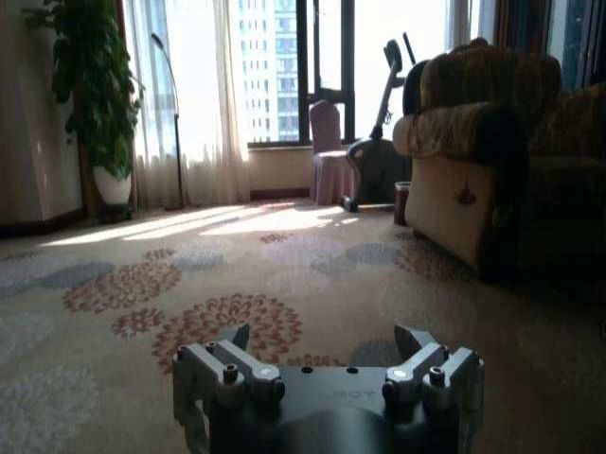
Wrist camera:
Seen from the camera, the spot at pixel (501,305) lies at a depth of 1.34 m.
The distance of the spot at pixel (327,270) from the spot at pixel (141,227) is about 1.92 m.
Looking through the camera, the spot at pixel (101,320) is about 1.33 m away.
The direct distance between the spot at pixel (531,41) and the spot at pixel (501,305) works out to 3.61 m.
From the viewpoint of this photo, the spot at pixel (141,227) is 2.77 m away.
